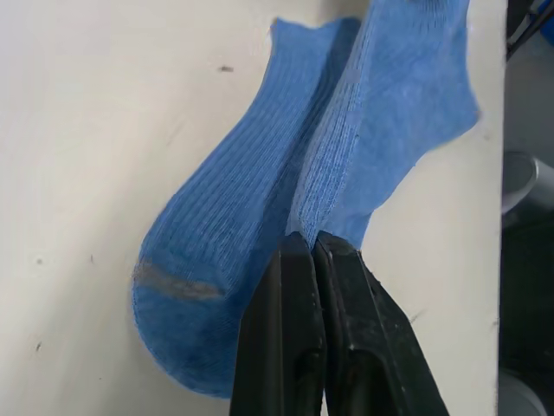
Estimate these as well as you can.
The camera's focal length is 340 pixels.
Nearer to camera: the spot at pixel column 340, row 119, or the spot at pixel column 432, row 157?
The spot at pixel column 340, row 119
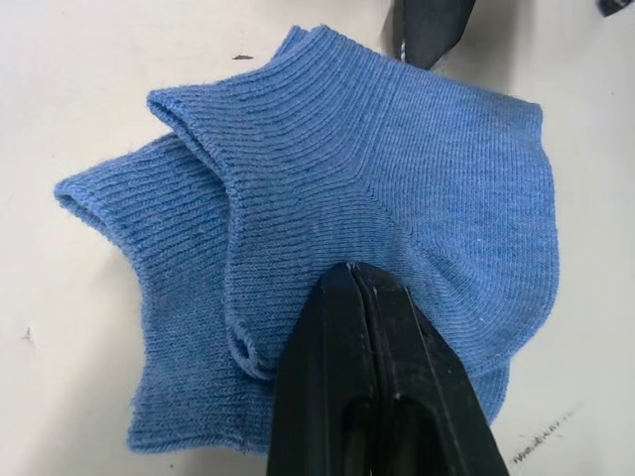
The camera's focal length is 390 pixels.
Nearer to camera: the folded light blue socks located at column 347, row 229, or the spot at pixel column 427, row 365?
The spot at pixel column 427, row 365
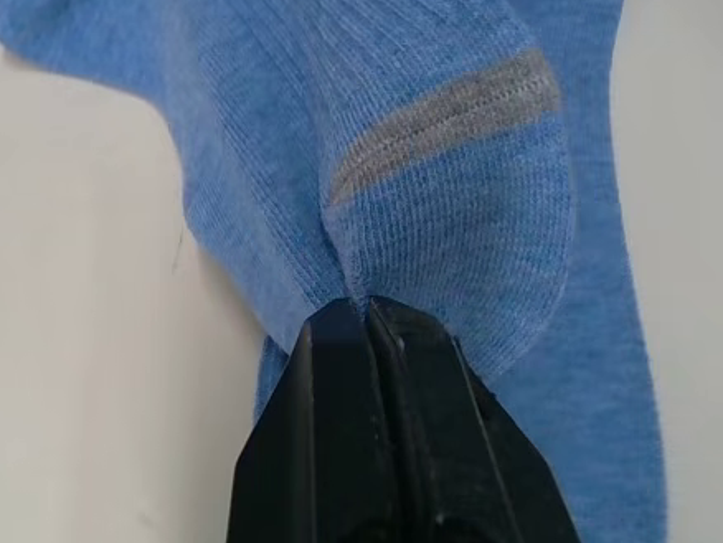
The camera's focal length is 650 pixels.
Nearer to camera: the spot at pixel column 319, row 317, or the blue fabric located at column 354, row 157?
The spot at pixel column 319, row 317
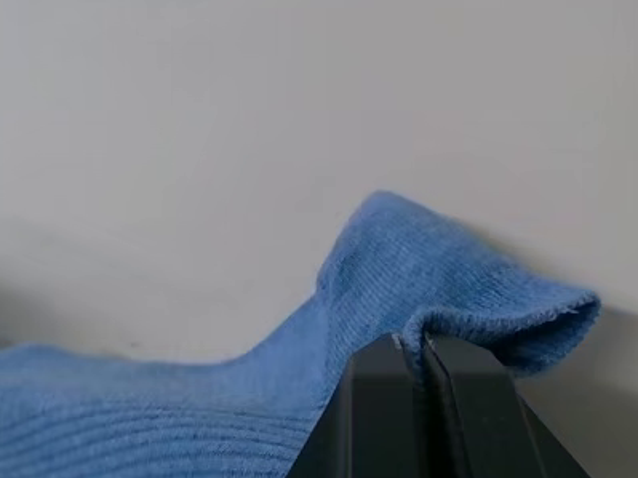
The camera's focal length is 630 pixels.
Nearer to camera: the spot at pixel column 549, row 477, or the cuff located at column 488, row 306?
The spot at pixel column 549, row 477
